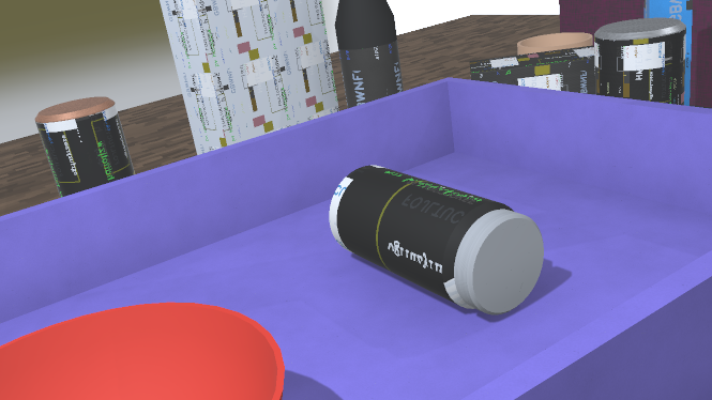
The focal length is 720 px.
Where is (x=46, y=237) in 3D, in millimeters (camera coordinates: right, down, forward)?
(-224, 28, 517)

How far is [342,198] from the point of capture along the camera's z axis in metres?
0.493

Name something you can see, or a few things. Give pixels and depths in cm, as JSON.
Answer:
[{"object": "box", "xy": [248, 47], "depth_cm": 68.0}, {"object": "jar", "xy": [439, 237], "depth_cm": 41.0}]

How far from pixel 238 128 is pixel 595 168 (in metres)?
0.325

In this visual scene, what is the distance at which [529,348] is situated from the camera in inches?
15.21

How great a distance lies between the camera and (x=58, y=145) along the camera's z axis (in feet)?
1.932

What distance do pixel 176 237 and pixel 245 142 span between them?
0.097 meters

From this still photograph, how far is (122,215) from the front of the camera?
0.545 meters

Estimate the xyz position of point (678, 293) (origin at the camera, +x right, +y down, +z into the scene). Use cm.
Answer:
(12.7, 3.7, 28.2)

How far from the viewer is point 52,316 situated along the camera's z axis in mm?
510

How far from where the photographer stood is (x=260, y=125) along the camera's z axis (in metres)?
0.703

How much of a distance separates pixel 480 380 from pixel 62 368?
0.212 meters

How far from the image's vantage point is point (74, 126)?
22.96 inches

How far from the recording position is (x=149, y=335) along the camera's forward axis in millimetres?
363

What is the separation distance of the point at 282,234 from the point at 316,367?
0.665 ft
